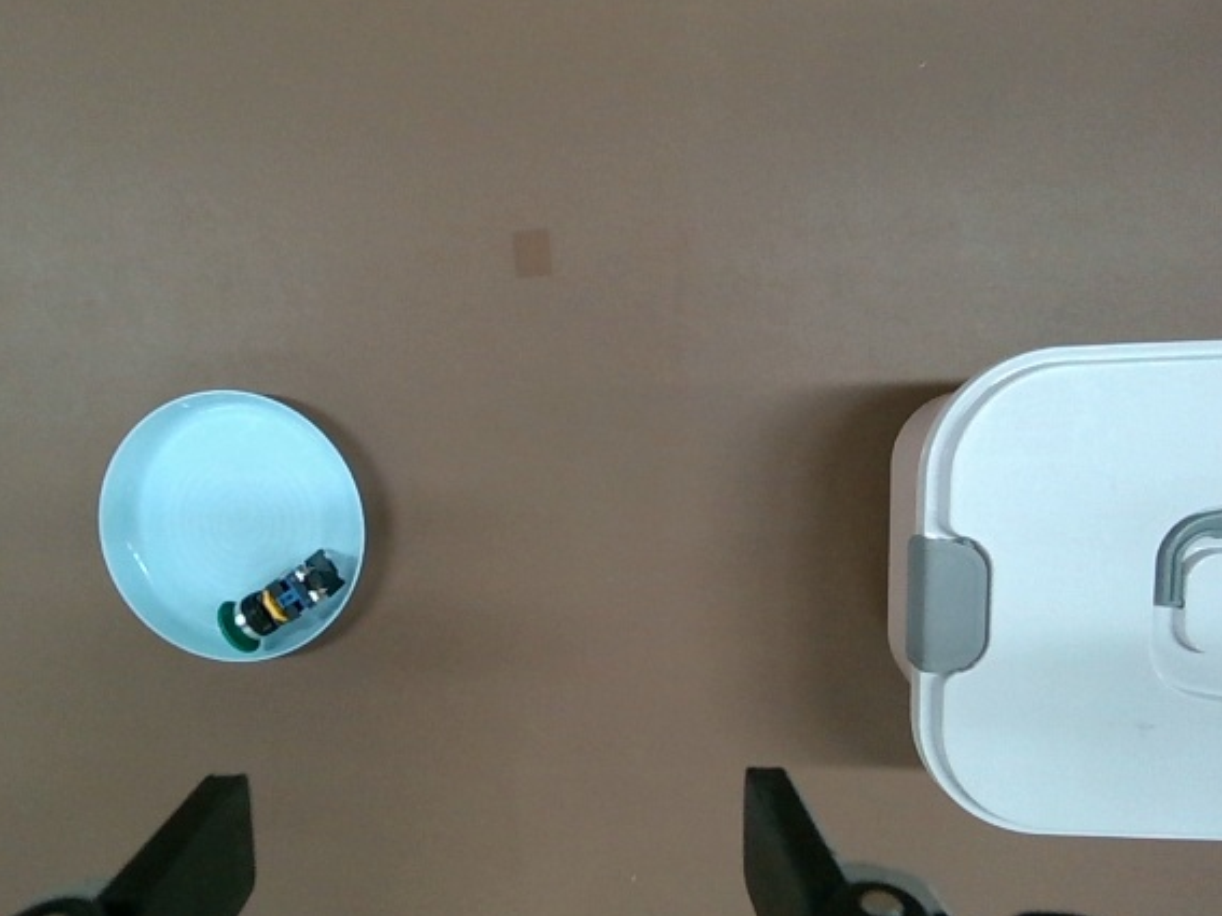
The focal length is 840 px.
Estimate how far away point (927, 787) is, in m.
0.56
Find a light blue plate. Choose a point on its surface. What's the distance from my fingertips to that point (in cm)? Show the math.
Where the fingertips would meet: pixel (503, 788), depth ≈ 16.4 cm
Light blue plate: pixel (227, 486), depth ≈ 57.0 cm
Forward = object depth − fingertip depth = 57.0 − 16.4 = 40.6 cm
Right of the fingertips ≈ -21.5 cm
Down from the fingertips ≈ -5.3 cm
Straight-line distance = √(forward² + right² + down²) = √(40.6² + (-21.5)² + (-5.3)²) = 46.2 cm
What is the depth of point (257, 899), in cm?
60.6
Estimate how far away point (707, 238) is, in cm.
52.7
